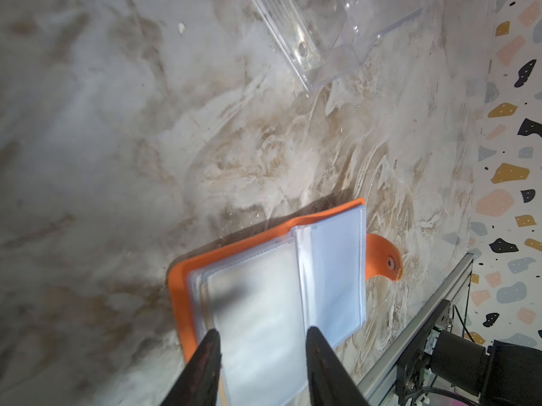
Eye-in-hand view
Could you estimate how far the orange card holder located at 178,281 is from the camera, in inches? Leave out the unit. 4
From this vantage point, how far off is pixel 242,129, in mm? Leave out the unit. 115
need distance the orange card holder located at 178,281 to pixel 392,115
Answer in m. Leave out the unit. 0.22
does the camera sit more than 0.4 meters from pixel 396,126 no
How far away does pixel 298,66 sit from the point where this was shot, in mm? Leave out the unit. 135
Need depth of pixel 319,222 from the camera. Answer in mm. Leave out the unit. 144
